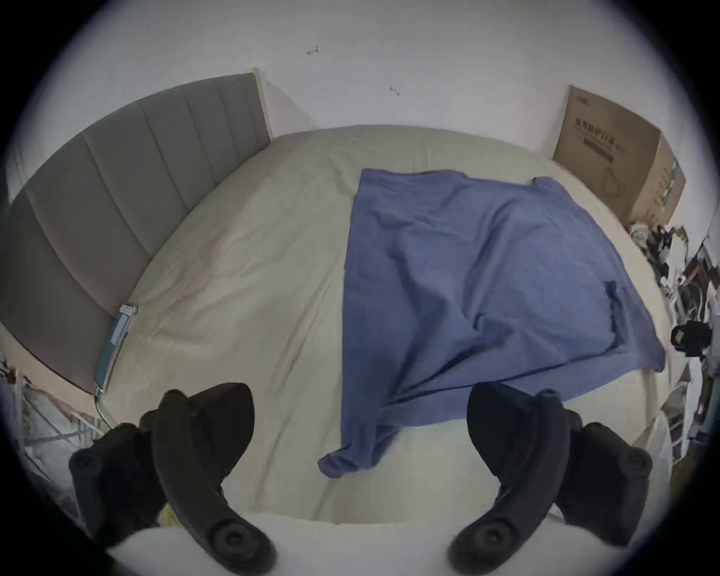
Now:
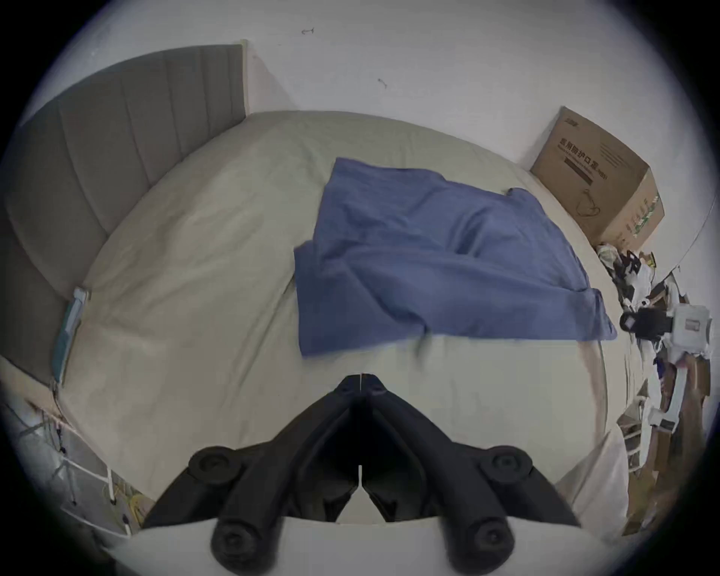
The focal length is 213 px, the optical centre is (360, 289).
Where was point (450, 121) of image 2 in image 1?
[466, 120]
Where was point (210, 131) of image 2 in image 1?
[238, 157]
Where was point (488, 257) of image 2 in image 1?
[519, 247]
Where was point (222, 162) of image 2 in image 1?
[254, 184]
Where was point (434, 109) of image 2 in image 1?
[448, 110]
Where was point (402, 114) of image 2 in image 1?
[419, 120]
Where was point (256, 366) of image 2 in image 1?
[301, 360]
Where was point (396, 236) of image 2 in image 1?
[427, 234]
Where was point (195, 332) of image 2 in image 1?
[242, 333]
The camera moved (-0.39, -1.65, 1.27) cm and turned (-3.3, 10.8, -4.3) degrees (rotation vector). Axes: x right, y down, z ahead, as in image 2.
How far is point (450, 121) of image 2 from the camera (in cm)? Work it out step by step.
In image 1: (466, 120)
Lens distortion: too large to triangulate
Depth by eye ≈ 72.3 cm
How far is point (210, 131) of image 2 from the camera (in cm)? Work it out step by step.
In image 1: (238, 157)
Lens distortion: too large to triangulate
Depth by eye ≈ 45.0 cm
